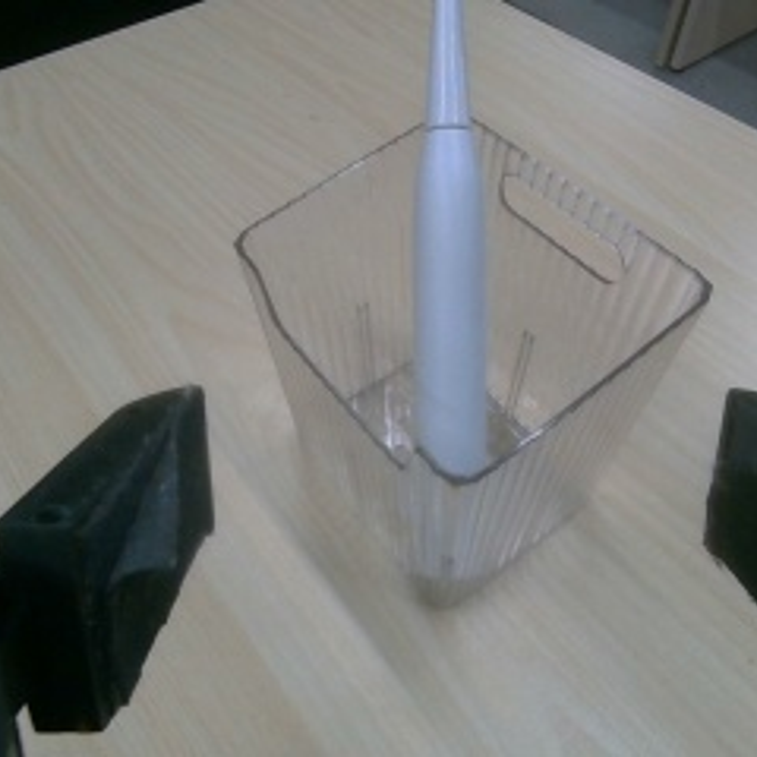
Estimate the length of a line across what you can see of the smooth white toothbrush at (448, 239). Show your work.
True span ≈ 2.2 cm
Endpoints: (416, 240), (485, 239)
Span in the image = √((485 − 416)² + (240 − 239)²) = 69 px
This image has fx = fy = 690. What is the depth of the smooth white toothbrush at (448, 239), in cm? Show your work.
Distance from the camera = focal length × true span ÷ span in the image = 690 × 2.2 ÷ 69 = 22.0 cm
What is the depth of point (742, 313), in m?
0.328
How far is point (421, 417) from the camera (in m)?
0.225
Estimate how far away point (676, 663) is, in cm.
23.4
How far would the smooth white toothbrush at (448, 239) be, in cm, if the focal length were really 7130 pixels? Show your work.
Distance from the camera = focal length × true span ÷ span in the image = 7130 × 2.2 ÷ 69 = 227.3 cm
